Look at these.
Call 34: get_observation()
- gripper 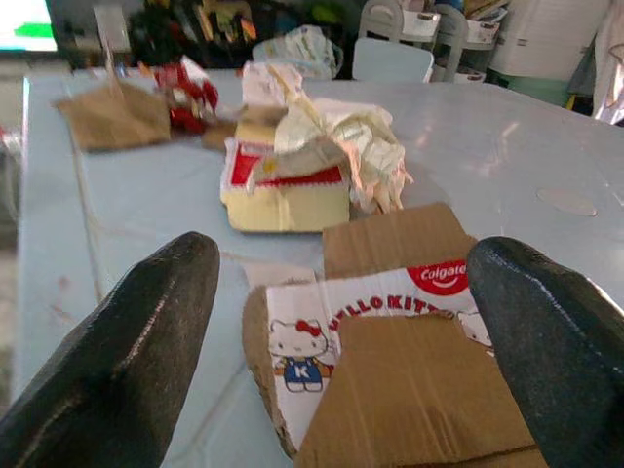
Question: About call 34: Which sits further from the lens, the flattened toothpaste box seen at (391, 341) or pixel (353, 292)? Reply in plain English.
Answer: Between pixel (353, 292) and the flattened toothpaste box seen at (391, 341), the more distant from the lens is pixel (353, 292).

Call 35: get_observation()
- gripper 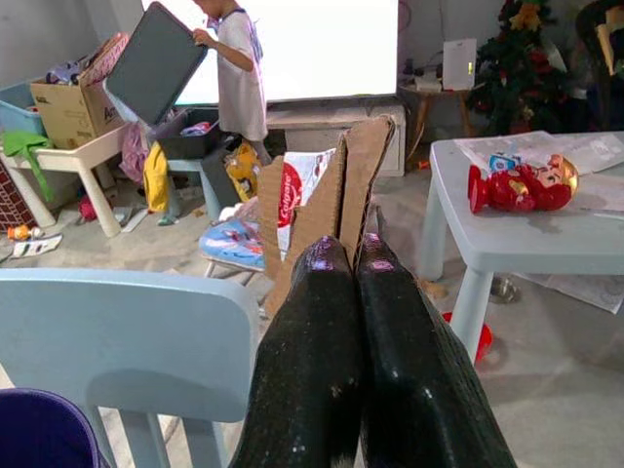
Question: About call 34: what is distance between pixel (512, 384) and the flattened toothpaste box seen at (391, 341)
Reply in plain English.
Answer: Straight-line distance, pixel (512, 384) to the flattened toothpaste box seen at (391, 341): 0.084m.

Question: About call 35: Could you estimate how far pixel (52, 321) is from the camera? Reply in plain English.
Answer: In camera coordinates, pixel (52, 321) has a depth of 0.443m.

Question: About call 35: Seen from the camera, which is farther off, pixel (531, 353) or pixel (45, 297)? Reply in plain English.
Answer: Of the two, pixel (531, 353) and pixel (45, 297), the farther is pixel (531, 353).

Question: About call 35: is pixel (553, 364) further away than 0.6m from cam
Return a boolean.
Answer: true

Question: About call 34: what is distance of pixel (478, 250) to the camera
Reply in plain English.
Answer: The distance from the camera to pixel (478, 250) is 0.100m.

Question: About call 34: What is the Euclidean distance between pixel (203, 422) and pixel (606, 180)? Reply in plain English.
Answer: The real-world distance between pixel (203, 422) and pixel (606, 180) is approximately 0.455m.

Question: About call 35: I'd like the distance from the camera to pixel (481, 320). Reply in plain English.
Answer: By my estimate, pixel (481, 320) is 0.774m from the camera.

